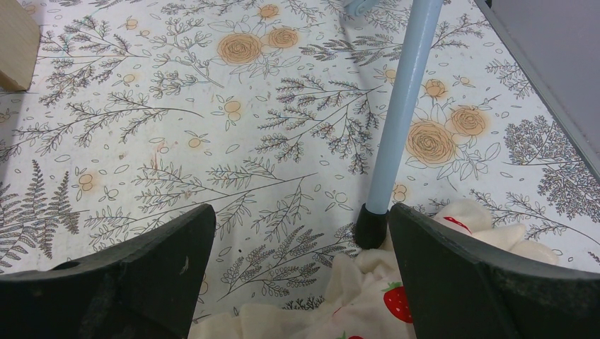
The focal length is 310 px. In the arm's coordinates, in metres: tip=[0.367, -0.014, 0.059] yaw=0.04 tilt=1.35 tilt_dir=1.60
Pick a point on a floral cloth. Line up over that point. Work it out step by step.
Floral cloth: pixel (201, 102)
Going straight down, the gripper lands at: (300, 240)
Gap right in the picture ≈ -0.080 m
Gap up in the picture ≈ 0.111 m
Picture right, in the arm's axes = (cos(yaw), sin(yaw)) = (cos(0.04), sin(0.04)) = (0.999, 0.040)
Picture up, in the arm's axes = (-sin(yaw), cos(yaw)) = (-0.040, 0.999)
Move = gap right · picture right + gap up · picture up = -0.080 · (0.999, 0.040) + 0.111 · (-0.040, 0.999) = (-0.084, 0.108) m
New position = tip + move = (0.367, -0.014) + (-0.084, 0.108) = (0.283, 0.094) m
Distance to move = √((-0.084)² + 0.108²) = 0.137 m
Lined up to begin with (within 0.02 m)? 0.137 ≥ 0.02, so no
